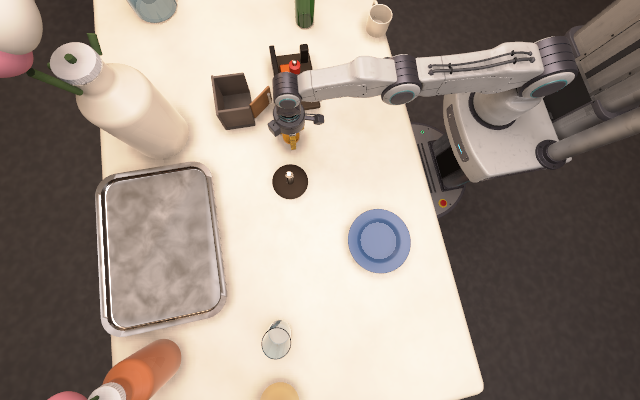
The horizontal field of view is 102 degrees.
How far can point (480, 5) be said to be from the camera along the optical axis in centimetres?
196.6

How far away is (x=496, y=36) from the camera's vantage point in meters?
1.92

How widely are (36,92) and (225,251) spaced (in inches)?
73.59

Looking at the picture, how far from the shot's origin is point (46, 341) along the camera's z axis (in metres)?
1.36

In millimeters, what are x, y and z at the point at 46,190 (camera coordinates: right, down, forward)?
(-1581, -55, 1501)

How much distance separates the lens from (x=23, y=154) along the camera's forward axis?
60.29 inches

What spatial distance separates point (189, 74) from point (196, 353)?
0.89m

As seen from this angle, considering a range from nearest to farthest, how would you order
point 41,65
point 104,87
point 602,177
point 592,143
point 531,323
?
point 104,87 → point 592,143 → point 531,323 → point 41,65 → point 602,177

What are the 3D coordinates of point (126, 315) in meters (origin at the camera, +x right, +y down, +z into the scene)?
(-0.549, 0.328, 0.737)

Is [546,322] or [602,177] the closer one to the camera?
[546,322]

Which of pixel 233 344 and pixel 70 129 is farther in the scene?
pixel 70 129

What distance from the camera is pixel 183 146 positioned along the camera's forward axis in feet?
2.74

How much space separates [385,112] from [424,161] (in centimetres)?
61.9

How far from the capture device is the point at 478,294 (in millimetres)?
1553

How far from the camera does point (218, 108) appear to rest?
0.78m

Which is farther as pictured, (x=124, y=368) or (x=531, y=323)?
(x=531, y=323)

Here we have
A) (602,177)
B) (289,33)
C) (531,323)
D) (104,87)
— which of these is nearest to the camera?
(104,87)

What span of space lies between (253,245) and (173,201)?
0.28 m

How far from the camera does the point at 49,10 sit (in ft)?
5.64

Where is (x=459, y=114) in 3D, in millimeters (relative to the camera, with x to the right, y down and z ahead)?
(408, -250, 759)

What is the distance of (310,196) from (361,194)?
168mm

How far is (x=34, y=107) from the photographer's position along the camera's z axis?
5.214 ft

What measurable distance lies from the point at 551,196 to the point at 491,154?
1417mm
